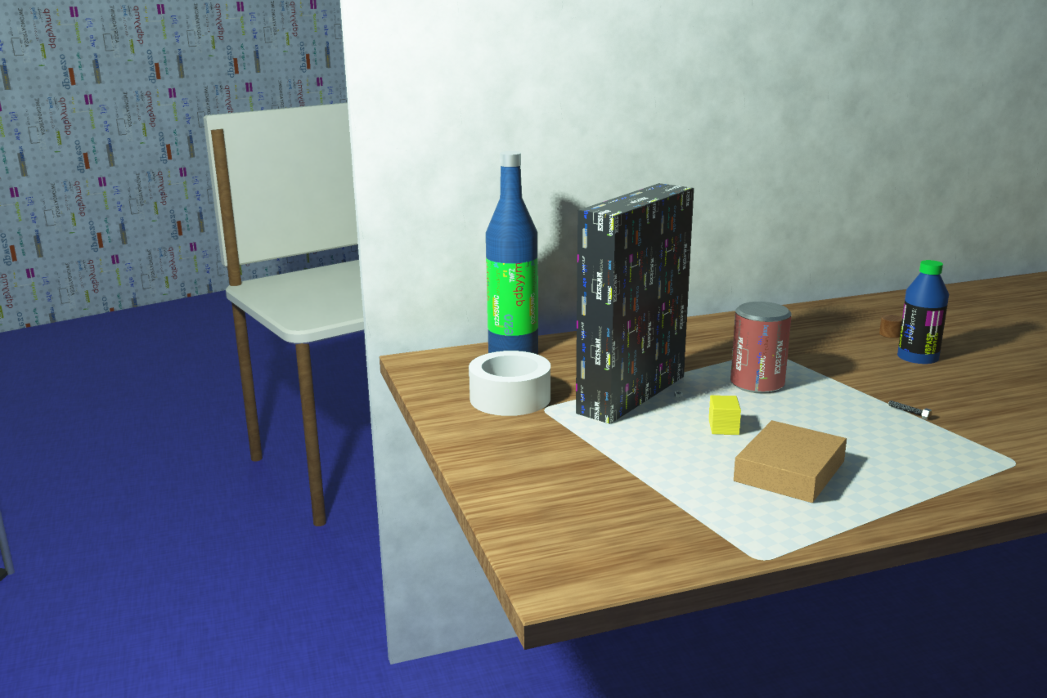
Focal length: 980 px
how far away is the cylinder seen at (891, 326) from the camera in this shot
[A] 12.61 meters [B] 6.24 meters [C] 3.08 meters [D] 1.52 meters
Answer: D
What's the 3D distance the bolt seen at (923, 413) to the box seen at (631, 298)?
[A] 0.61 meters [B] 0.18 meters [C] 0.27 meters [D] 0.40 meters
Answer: D
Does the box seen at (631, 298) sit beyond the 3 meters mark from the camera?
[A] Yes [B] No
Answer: B
